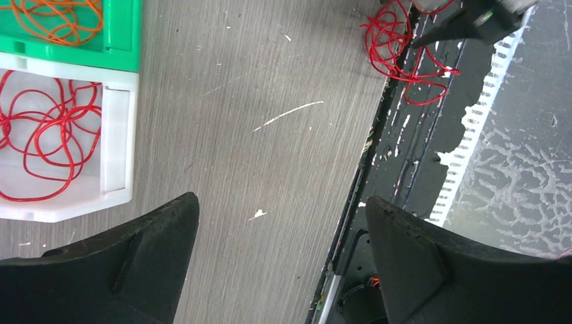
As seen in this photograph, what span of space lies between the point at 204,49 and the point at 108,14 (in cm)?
8.2

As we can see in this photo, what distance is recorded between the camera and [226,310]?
37.1 cm

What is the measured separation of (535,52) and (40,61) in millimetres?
474

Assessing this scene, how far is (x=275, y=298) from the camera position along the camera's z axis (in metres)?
0.379

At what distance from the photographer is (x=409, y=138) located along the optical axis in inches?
13.38

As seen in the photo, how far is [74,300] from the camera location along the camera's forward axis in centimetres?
6.2

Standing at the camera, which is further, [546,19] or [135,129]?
[546,19]

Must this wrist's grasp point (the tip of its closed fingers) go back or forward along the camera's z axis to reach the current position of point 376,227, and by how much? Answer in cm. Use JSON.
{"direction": "back", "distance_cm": 1.9}

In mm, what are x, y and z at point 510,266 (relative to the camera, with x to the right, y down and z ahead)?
(41, 19, 53)

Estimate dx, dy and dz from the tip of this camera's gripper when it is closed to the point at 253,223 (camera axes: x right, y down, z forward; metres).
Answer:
(-0.035, 0.052, 0.191)

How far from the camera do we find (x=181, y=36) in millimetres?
270

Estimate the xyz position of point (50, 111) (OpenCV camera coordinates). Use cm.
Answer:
(-21.1, -4.7, 25.9)

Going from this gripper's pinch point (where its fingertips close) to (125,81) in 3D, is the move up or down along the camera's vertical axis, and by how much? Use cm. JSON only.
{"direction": "up", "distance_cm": 8.6}

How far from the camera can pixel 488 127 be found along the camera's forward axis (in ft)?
1.149

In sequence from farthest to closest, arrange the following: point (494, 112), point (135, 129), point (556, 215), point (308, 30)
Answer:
point (556, 215)
point (494, 112)
point (308, 30)
point (135, 129)

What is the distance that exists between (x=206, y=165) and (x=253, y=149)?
53mm

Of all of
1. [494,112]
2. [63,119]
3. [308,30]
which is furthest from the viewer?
[494,112]

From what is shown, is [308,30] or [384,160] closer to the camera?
[308,30]

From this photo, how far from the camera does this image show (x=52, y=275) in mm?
56

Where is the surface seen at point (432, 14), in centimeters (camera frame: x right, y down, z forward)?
(15.3, -15.6, 30.2)

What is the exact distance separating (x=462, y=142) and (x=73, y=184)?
0.417 meters

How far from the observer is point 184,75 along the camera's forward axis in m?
0.280

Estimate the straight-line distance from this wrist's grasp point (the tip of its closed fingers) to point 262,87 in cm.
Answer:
17.6

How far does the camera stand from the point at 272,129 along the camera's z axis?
12.24 inches

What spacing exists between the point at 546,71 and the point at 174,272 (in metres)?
0.444

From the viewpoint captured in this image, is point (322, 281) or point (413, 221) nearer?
point (413, 221)

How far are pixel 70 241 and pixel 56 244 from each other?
0.015 m
